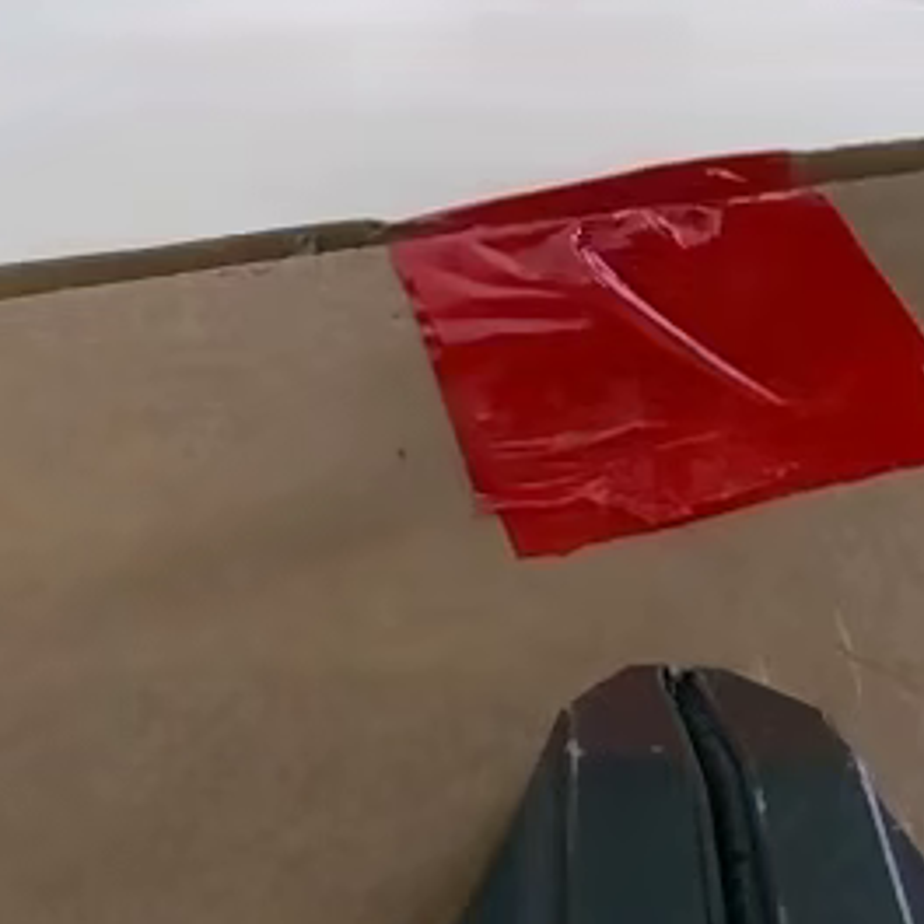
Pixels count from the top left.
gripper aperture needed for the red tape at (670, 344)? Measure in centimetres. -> Probably around 4.5 centimetres.
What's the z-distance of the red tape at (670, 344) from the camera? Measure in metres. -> Roughly 0.129 metres.
